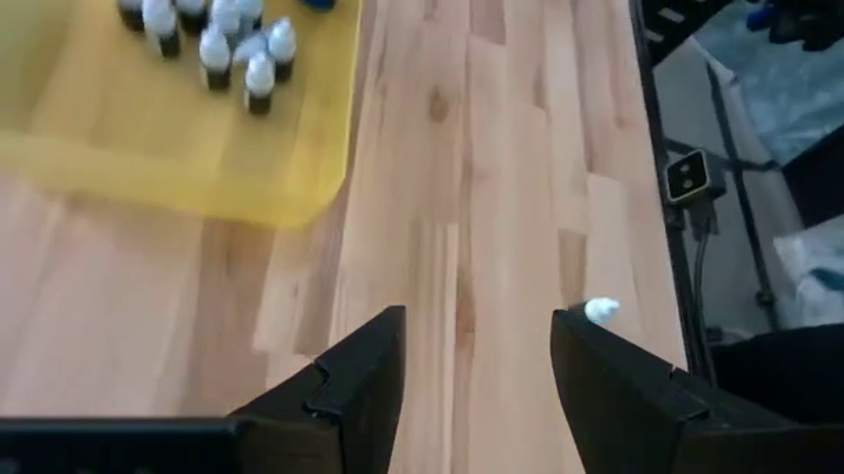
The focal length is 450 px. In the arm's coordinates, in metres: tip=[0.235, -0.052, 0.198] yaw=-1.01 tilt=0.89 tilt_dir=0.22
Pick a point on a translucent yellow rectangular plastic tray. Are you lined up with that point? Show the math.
Translucent yellow rectangular plastic tray: at (118, 132)
Spot straight below the gripper: (343, 421)
Offset right in the image ≈ -0.159 m
Offset up in the image ≈ 0.162 m
Image right, in the arm's axes = (cos(yaw), sin(yaw)) = (cos(-1.01), sin(-1.01)) = (0.532, -0.847)
Image up, in the arm's axes = (-sin(yaw), cos(yaw)) = (0.847, 0.532)
Move = offset right × image right + offset up × image up = -0.159 × (0.532, -0.847) + 0.162 × (0.847, 0.532) = (0.053, 0.221) m
New position = tip + move = (0.235, -0.052) + (0.053, 0.221) = (0.288, 0.169) m
Distance to move = √(0.053² + 0.221²) = 0.227 m
Lined up (within 0.02 m)? 0.227 ≥ 0.02, so no
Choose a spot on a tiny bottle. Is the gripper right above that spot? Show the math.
Tiny bottle: at (282, 39)
Spot straight below the gripper: (343, 421)
Offset right in the image ≈ -0.076 m
Offset up in the image ≈ 0.233 m
Image right, in the arm's axes = (cos(yaw), sin(yaw)) = (cos(-1.01), sin(-1.01)) = (0.532, -0.847)
Image up, in the arm's axes = (-sin(yaw), cos(yaw)) = (0.847, 0.532)
Move = offset right × image right + offset up × image up = -0.076 × (0.532, -0.847) + 0.233 × (0.847, 0.532) = (0.157, 0.188) m
New position = tip + move = (0.235, -0.052) + (0.157, 0.188) = (0.392, 0.136) m
Distance to move = √(0.157² + 0.188²) = 0.245 m
Lined up (within 0.02 m)? 0.245 ≥ 0.02, so no
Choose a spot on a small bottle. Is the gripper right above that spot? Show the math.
Small bottle: at (259, 69)
Spot straight below the gripper: (343, 421)
Offset right in the image ≈ -0.085 m
Offset up in the image ≈ 0.203 m
Image right, in the arm's axes = (cos(yaw), sin(yaw)) = (cos(-1.01), sin(-1.01)) = (0.532, -0.847)
Image up, in the arm's axes = (-sin(yaw), cos(yaw)) = (0.847, 0.532)
Move = offset right × image right + offset up × image up = -0.085 × (0.532, -0.847) + 0.203 × (0.847, 0.532) = (0.127, 0.180) m
New position = tip + move = (0.235, -0.052) + (0.127, 0.180) = (0.362, 0.128) m
Distance to move = √(0.127² + 0.180²) = 0.220 m
Lined up (within 0.02 m)? 0.220 ≥ 0.02, so no
